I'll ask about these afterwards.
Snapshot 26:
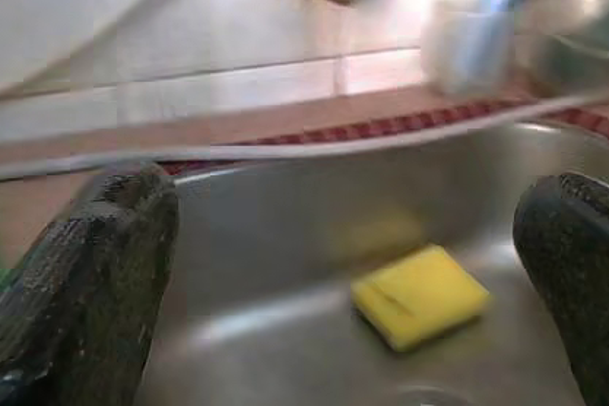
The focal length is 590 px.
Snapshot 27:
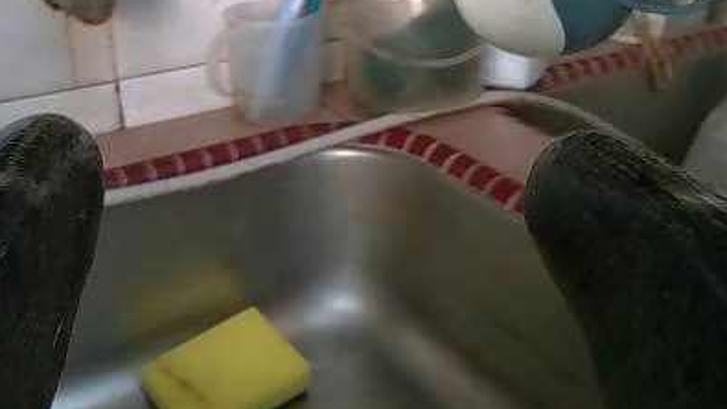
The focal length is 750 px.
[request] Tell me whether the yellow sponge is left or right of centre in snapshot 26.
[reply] right
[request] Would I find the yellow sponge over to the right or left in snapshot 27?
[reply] left
